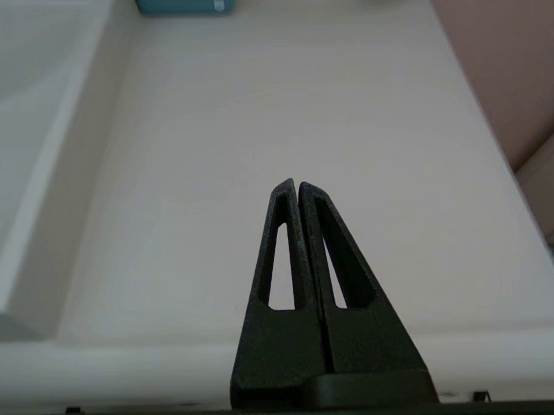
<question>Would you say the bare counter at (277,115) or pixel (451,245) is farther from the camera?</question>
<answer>The bare counter at (277,115).</answer>
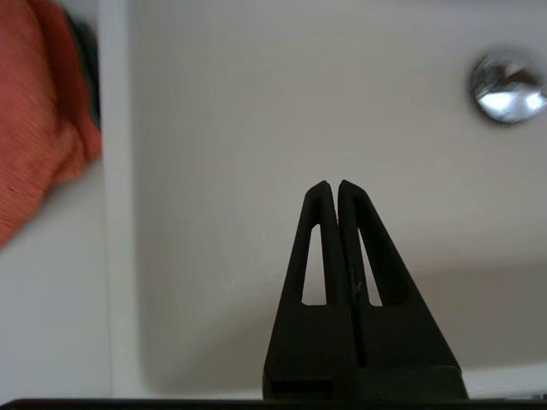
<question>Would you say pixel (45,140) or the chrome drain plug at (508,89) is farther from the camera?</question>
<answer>The chrome drain plug at (508,89).</answer>
